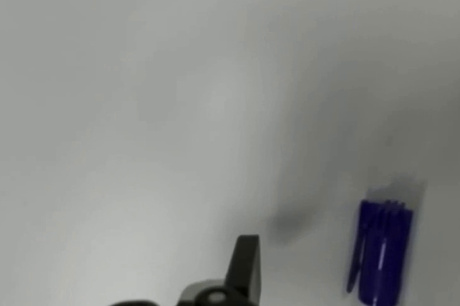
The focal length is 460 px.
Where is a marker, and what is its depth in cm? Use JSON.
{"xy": [385, 217], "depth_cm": 16.3}
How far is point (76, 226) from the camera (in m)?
0.18
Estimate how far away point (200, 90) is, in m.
0.16
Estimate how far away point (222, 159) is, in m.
0.17
